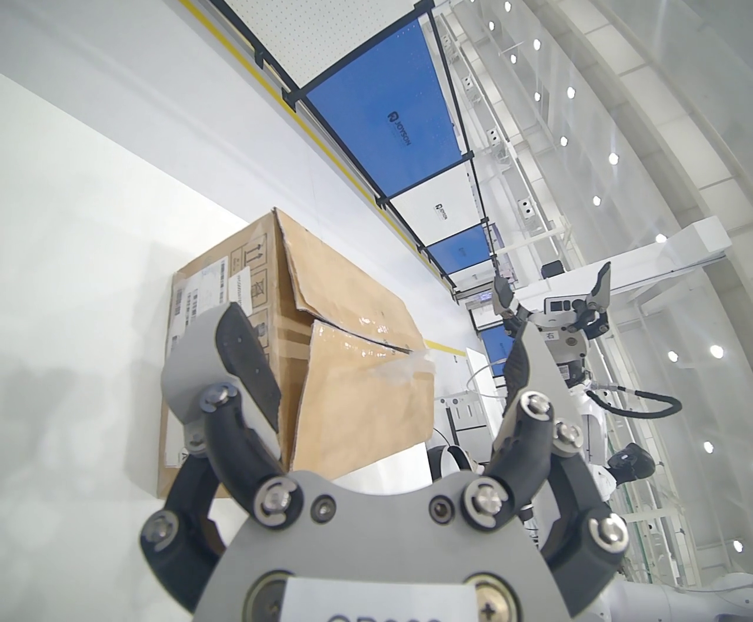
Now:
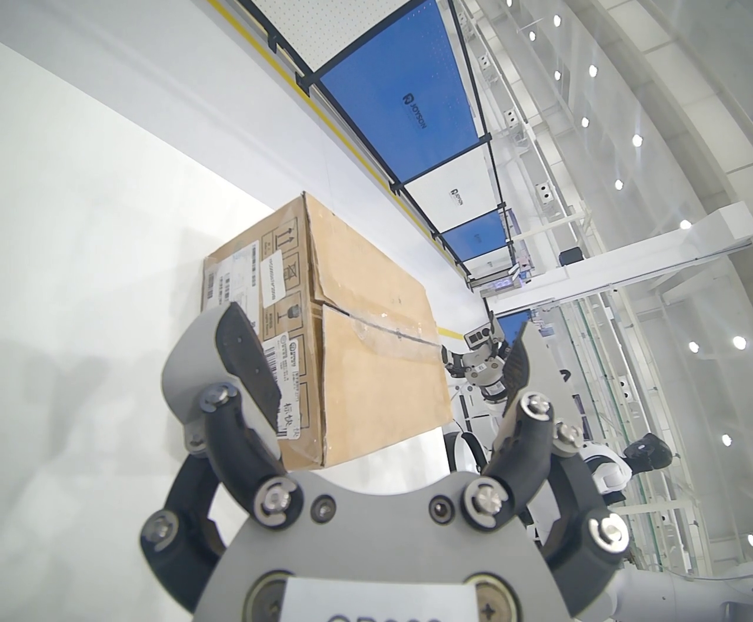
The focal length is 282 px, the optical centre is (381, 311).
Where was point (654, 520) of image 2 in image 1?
[641, 529]
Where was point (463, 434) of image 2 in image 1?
[450, 448]
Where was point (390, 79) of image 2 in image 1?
[376, 98]
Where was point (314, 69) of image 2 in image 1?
[300, 86]
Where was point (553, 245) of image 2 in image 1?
[535, 259]
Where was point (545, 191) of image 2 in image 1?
[526, 206]
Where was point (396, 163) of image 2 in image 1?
[381, 178]
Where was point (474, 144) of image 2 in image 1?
[457, 160]
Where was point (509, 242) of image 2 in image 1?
[493, 256]
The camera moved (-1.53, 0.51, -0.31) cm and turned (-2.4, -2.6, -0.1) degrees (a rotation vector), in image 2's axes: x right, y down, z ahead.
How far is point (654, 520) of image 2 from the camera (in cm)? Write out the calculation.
In image 1: (641, 529)
Lens distortion: too large to triangulate
Depth by eye ~ 550.7 cm
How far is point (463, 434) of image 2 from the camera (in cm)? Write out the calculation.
In image 1: (450, 448)
Lens distortion: small
With the camera's turn undone = (450, 448) rotated by (2.4, 2.6, 0.1) degrees = (462, 435)
Shift in x = 462 - 463 = -1 px, too small to triangulate
Depth by eye ~ 205.8 cm
